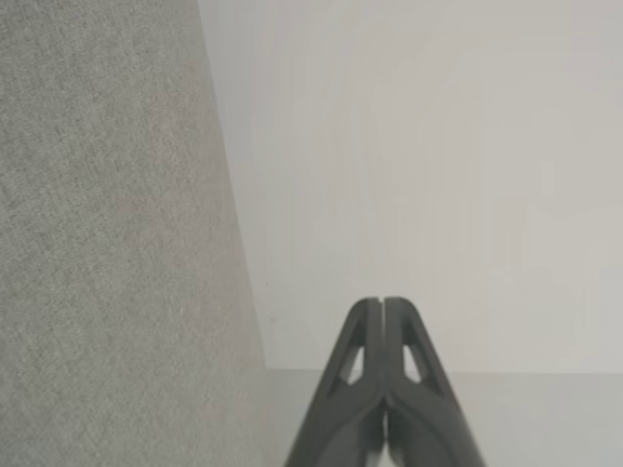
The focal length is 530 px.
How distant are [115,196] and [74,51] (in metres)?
0.062

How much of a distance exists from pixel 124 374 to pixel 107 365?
1.6cm

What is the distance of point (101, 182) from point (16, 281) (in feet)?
0.214

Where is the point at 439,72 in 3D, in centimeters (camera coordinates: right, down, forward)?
(11.8, -14.7, 48.2)

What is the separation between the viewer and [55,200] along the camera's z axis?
0.701 feet

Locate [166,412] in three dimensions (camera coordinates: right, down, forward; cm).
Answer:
(-7.8, 9.7, 29.4)

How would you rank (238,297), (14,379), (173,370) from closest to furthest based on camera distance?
(14,379) → (173,370) → (238,297)

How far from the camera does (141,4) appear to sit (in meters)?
0.296

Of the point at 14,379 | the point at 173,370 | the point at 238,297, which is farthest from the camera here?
the point at 238,297

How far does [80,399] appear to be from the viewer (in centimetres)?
22.2

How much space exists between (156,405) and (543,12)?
0.428 meters

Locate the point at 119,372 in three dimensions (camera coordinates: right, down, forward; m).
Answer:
(-0.086, 0.063, 0.250)

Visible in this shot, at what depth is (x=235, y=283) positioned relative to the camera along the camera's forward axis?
1.451 feet

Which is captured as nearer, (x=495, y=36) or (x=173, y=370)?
(x=173, y=370)

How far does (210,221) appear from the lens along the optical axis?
39.1 centimetres

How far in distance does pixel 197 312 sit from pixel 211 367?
4.5 centimetres

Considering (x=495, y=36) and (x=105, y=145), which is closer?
(x=105, y=145)

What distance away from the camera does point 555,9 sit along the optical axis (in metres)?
0.438

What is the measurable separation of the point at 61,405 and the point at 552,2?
45.9cm

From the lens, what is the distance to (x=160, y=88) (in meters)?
0.316

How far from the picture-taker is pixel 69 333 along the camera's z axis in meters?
0.218

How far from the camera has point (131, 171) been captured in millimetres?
273

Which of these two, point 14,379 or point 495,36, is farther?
point 495,36
